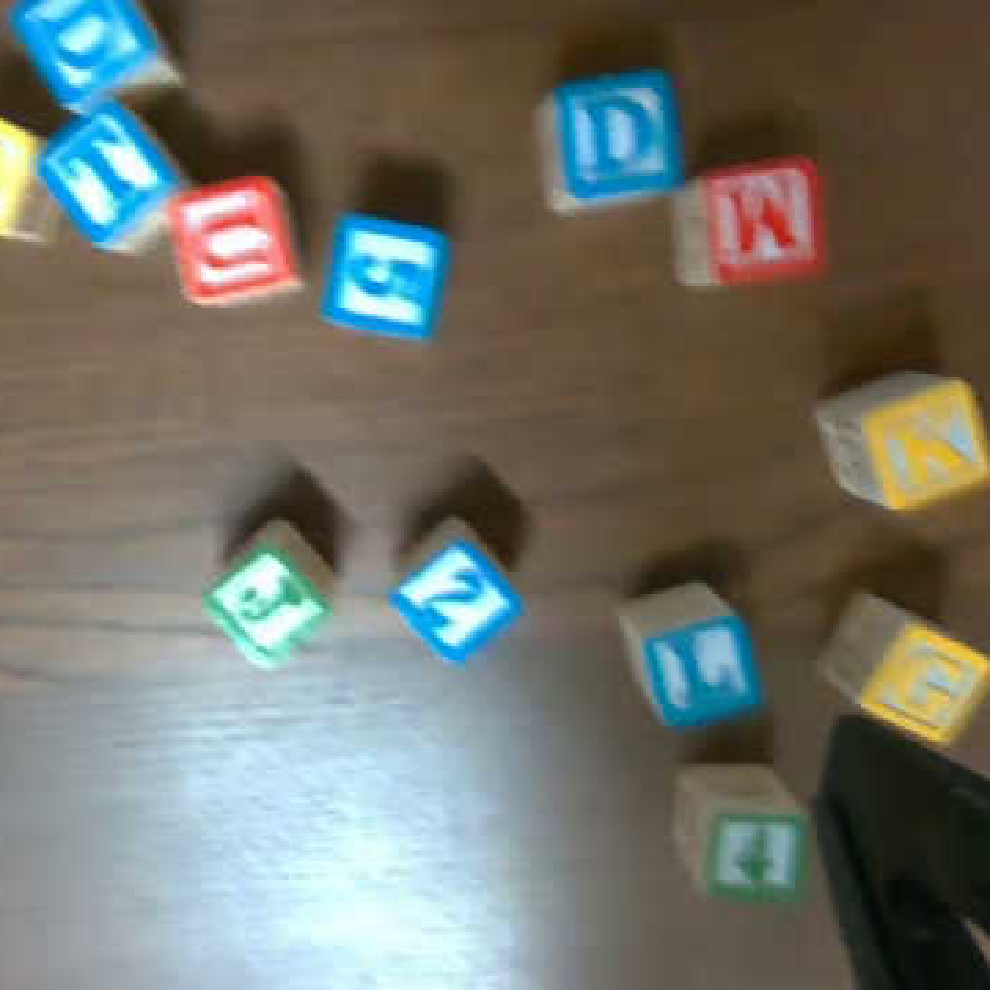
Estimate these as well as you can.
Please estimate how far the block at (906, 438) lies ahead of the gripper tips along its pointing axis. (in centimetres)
16.6 centimetres

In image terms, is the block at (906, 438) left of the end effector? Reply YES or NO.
NO

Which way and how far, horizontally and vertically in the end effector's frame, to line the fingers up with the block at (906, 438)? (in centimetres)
15.3 centimetres to the right, then 2.1 centimetres down

